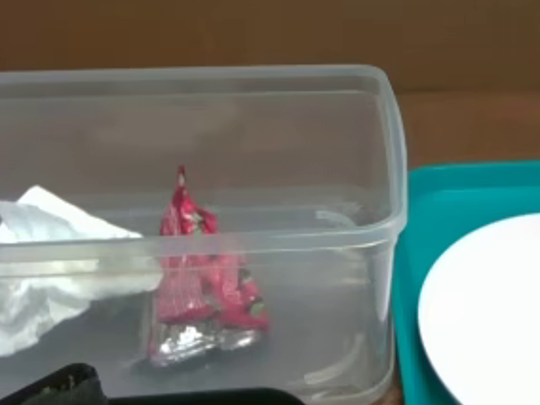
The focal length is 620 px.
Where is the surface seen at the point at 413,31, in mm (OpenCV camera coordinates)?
(136, -164, 571)

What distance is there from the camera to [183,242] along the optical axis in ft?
0.799

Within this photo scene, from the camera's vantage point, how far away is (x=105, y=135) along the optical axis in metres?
0.420

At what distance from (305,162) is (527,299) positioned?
16.9 centimetres

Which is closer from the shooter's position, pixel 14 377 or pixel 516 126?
pixel 14 377

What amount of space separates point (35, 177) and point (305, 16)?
274 mm

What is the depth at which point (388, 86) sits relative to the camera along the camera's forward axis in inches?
13.86

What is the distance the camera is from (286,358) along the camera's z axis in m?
0.288

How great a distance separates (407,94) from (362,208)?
23.0 cm

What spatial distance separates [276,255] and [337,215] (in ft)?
0.603

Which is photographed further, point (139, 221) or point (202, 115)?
point (139, 221)

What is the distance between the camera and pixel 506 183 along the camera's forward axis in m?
0.430

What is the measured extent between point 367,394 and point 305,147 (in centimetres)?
17.6

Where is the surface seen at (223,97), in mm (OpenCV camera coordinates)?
(-27, -65, 395)

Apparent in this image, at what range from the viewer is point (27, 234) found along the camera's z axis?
14.44 inches

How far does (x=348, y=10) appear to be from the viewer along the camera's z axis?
568 millimetres

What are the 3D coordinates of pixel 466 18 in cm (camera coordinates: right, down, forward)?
(18.5, -17.6, 55.9)

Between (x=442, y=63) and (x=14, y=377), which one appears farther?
(x=442, y=63)

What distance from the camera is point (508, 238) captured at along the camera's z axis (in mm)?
355

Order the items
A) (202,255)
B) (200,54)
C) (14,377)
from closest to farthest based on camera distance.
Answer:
(202,255) < (14,377) < (200,54)

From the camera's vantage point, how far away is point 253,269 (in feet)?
0.819

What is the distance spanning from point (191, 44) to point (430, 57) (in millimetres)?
228

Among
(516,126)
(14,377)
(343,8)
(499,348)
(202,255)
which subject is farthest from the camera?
(343,8)
